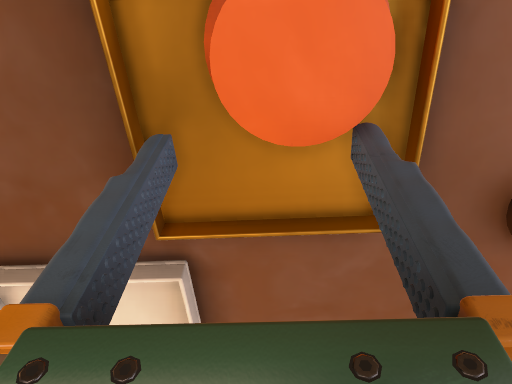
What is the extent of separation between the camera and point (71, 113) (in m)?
0.191

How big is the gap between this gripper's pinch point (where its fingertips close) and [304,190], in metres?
0.048

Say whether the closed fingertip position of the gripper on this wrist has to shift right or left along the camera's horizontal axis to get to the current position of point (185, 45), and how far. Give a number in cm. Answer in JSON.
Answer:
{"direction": "left", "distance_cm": 3.4}

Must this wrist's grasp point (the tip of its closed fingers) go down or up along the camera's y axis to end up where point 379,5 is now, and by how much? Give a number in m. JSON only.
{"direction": "up", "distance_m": 0.042}

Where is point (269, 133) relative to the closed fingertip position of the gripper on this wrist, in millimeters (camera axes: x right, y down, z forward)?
(3, -3, -16)

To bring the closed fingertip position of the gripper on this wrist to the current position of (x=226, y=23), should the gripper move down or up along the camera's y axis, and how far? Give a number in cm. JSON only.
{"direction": "up", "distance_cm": 3.8}

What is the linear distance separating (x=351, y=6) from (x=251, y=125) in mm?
56

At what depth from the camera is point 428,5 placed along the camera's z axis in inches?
5.99

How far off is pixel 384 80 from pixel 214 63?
0.064 metres

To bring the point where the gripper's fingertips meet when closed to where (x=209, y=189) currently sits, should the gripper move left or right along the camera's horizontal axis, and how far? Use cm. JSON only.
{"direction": "left", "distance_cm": 2.9}

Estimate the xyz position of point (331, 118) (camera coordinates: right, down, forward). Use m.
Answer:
(0.030, -0.029, 0.146)

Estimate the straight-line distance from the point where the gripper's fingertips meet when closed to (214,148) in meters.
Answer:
0.034

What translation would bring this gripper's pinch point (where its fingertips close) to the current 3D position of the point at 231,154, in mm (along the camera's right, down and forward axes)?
(-16, 1, 25)

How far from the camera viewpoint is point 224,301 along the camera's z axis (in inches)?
10.43

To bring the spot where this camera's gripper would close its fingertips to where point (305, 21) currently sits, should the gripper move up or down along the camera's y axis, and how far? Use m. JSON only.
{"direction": "up", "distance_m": 0.038}

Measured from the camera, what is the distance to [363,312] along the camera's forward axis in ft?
0.876

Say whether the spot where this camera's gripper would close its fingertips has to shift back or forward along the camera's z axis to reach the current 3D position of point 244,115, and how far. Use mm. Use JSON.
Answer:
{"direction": "back", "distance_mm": 20}

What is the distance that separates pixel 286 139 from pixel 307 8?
0.162 feet

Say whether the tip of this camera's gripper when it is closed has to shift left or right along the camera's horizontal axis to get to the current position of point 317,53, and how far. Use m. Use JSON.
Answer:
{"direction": "right", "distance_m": 0.019}

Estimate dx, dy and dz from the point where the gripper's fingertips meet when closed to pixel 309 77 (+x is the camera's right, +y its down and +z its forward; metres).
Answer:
(0.017, -0.022, -0.031)
